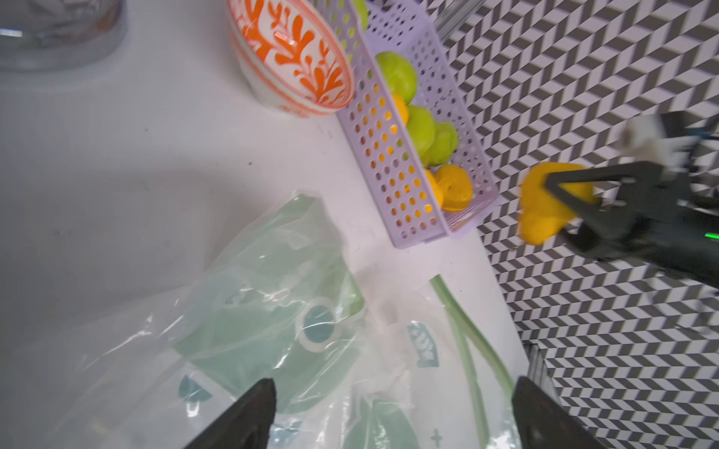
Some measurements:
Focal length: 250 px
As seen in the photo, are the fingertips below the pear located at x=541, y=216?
yes

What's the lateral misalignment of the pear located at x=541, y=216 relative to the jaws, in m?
right: 0.171

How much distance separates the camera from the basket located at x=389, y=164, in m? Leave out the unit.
0.279

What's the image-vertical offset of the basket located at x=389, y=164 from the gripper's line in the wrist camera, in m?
up: 0.032

